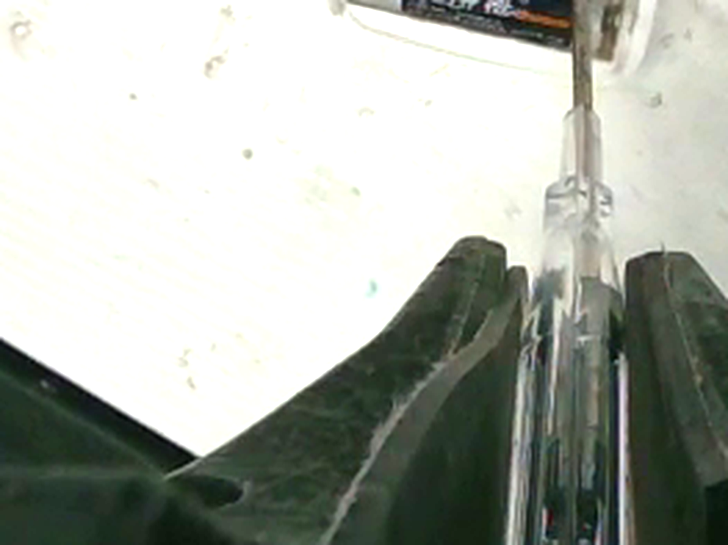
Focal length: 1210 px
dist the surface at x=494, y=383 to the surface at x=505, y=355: 0.9 cm
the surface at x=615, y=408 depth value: 12.1 cm
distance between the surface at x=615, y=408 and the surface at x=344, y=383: 3.4 cm
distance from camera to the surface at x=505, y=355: 10.8 cm
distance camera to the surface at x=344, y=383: 9.9 cm
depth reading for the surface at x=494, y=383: 10.0 cm
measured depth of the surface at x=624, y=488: 11.4 cm
